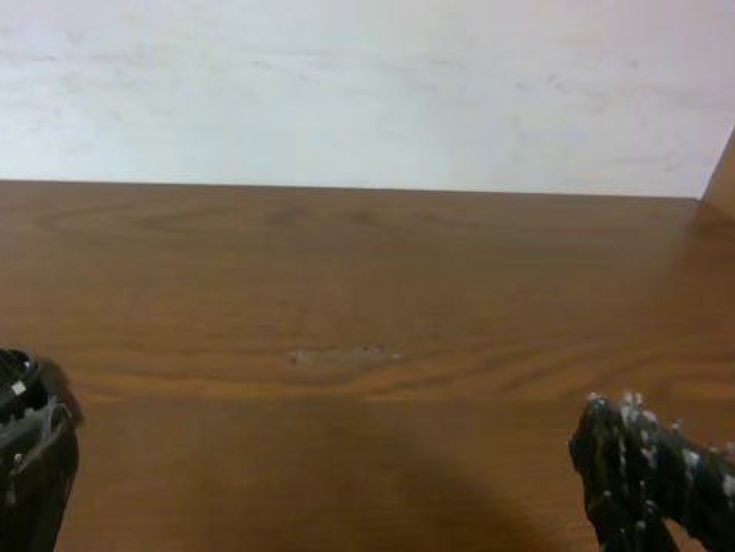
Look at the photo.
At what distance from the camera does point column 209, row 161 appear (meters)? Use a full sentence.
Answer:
Seen from the camera, point column 209, row 161 lies at a depth of 0.573m.
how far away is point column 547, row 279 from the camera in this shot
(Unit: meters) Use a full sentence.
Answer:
Point column 547, row 279 lies at roughly 0.485m from the camera.
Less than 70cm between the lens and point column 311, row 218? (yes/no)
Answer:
Yes
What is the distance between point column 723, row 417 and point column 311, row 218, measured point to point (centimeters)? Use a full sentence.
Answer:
Measured in 3D, the distance from point column 723, row 417 to point column 311, row 218 is 38.4cm.
